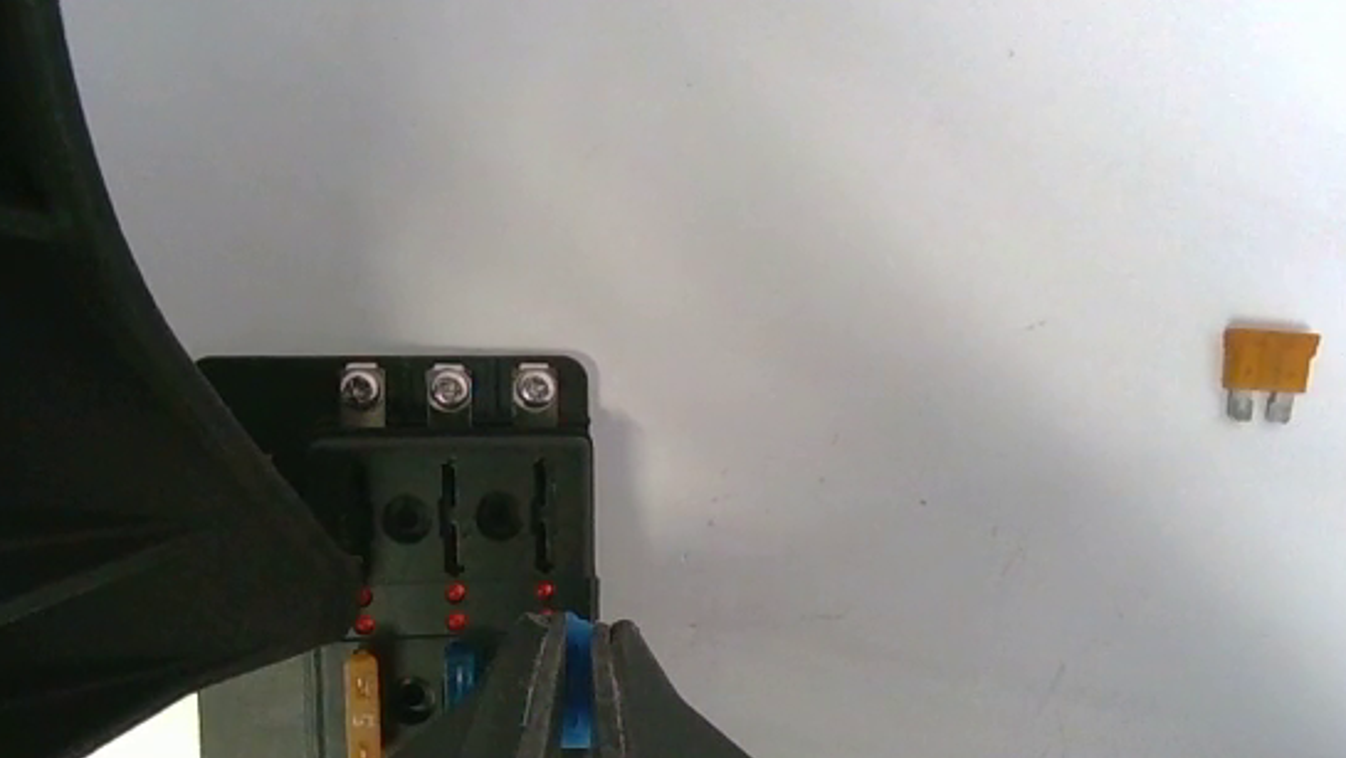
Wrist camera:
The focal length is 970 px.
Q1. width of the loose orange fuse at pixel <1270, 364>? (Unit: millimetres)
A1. 18 mm

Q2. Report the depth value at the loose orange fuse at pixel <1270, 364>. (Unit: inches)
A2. 7.6 in

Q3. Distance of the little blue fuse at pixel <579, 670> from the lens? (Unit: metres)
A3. 0.117 m

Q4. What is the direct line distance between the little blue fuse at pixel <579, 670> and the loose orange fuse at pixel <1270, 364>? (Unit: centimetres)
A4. 16.5 cm

